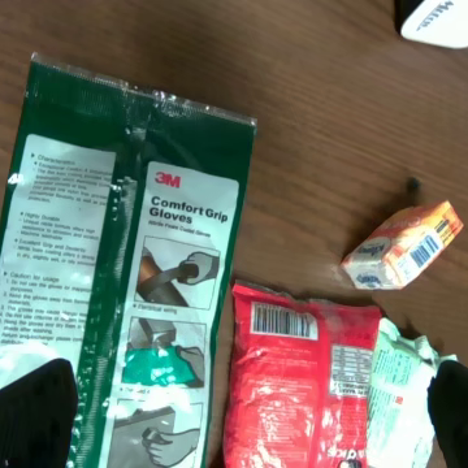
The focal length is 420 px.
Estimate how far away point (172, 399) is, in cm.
25.0
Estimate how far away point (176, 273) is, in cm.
25.8
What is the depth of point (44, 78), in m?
0.240
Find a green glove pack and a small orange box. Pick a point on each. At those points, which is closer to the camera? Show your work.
Green glove pack: at (130, 167), depth: about 25.5 cm
Small orange box: at (410, 239), depth: about 28.0 cm
Compare the depths: 25.5 < 28.0
Closer to the camera: green glove pack
